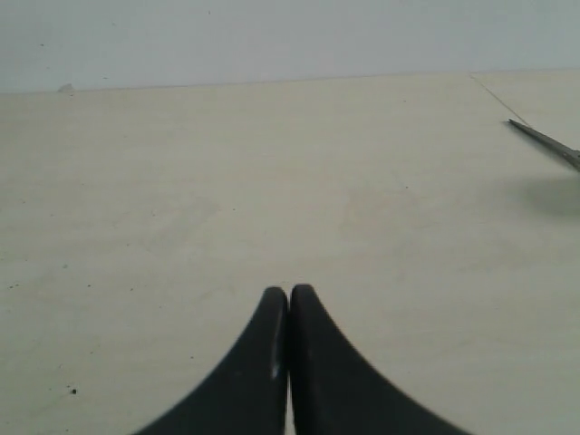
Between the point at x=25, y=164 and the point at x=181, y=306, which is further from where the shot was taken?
point at x=25, y=164
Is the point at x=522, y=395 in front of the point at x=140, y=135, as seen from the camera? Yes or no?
Yes.
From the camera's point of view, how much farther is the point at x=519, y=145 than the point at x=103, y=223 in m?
0.124
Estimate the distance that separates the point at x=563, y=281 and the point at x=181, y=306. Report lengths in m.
0.290
